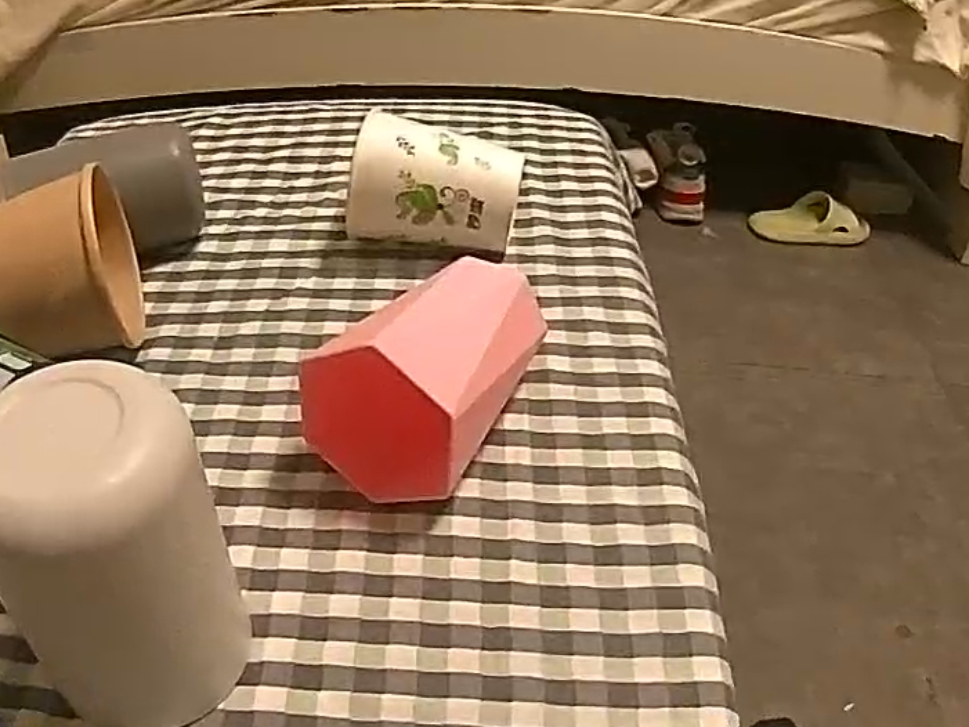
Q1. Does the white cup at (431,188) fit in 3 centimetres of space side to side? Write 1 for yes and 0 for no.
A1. 0

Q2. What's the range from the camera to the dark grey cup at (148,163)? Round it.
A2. Estimated at 41 centimetres.

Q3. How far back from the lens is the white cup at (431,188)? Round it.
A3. Roughly 39 centimetres.

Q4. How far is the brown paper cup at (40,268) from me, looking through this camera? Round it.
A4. 33 centimetres or so.

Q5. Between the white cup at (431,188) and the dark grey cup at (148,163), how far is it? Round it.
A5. That's roughly 15 centimetres.

